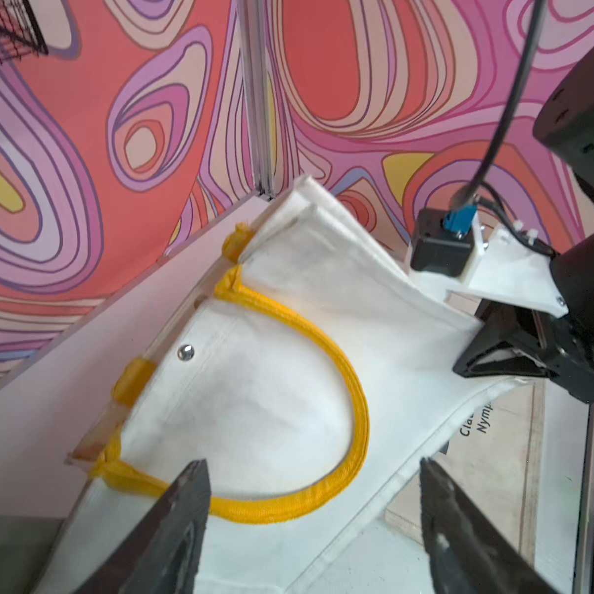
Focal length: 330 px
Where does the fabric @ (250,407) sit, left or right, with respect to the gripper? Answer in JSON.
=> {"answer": "left"}
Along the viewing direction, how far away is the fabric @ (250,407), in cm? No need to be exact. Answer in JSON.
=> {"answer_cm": 21}
